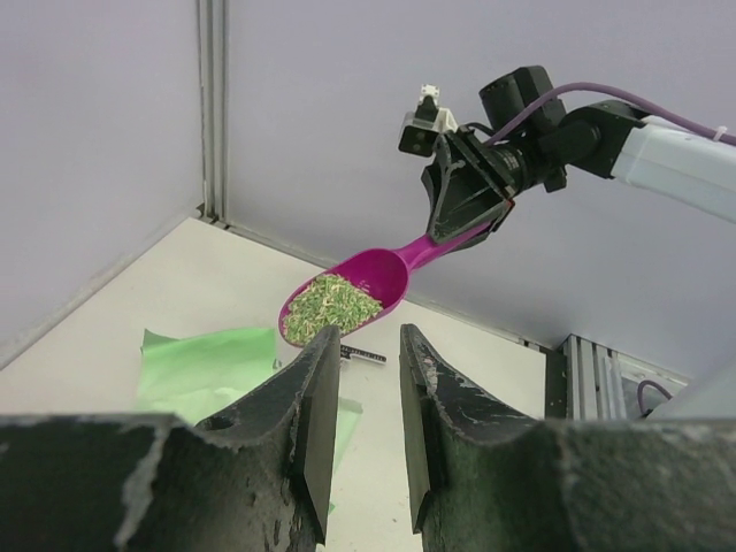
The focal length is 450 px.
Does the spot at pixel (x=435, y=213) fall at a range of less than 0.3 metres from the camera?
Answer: nope
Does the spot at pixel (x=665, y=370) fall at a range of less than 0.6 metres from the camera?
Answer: nope
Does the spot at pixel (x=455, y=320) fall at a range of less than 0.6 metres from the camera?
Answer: nope
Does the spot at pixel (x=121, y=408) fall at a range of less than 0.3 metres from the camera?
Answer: nope
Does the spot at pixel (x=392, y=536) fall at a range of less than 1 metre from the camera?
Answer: yep
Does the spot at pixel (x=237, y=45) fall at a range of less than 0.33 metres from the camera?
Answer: nope
